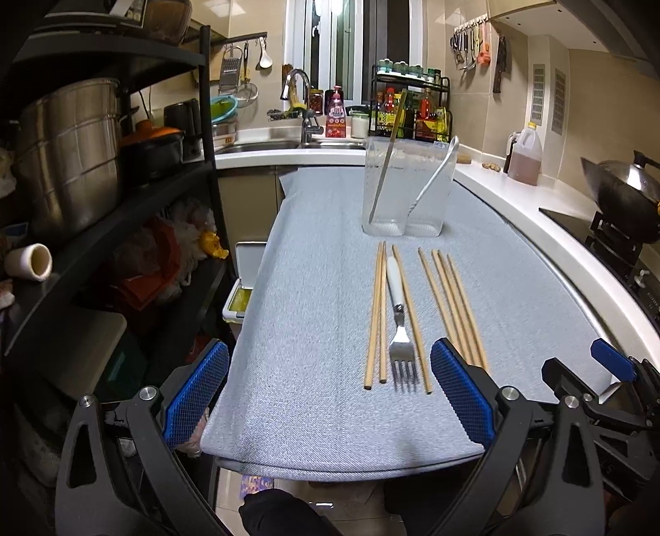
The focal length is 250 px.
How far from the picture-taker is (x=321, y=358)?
0.709ft

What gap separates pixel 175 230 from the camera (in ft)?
2.486

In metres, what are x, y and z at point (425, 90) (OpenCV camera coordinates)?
(0.495, -0.927, 1.014)

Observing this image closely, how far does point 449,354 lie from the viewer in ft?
0.303

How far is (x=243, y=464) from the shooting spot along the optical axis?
0.132m

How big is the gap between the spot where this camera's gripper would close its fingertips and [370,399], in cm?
9.4

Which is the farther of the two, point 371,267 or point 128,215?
point 128,215

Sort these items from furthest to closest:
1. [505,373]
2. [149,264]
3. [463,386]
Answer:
[149,264]
[505,373]
[463,386]

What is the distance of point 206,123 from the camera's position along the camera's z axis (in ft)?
2.119

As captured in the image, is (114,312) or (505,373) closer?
(505,373)

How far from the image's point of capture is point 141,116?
2.025 feet

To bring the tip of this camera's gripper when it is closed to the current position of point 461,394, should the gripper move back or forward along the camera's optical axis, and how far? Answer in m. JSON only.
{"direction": "back", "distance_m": 0.055}

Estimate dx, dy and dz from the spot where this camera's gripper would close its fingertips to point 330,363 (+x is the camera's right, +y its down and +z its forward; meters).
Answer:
(0.000, 0.048, 0.082)

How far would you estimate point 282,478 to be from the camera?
129mm

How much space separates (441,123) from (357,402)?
1.312m

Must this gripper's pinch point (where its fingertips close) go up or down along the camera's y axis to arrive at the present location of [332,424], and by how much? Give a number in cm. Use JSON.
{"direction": "down", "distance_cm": 8.1}

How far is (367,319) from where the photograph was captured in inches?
10.13

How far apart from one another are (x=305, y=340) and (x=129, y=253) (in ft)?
1.915

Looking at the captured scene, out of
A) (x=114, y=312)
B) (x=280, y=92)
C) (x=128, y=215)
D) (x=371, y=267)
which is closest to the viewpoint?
(x=371, y=267)

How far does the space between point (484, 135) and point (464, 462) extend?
109.7 cm

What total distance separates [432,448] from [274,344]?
0.166m

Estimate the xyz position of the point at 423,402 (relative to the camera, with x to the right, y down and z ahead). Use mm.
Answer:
(77, 111, 179)

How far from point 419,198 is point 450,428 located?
0.334 meters

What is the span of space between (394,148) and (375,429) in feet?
1.128

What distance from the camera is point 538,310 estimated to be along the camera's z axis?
0.260 metres

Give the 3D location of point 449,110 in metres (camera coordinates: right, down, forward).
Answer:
(0.616, -0.822, 1.025)

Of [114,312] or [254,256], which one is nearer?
[114,312]
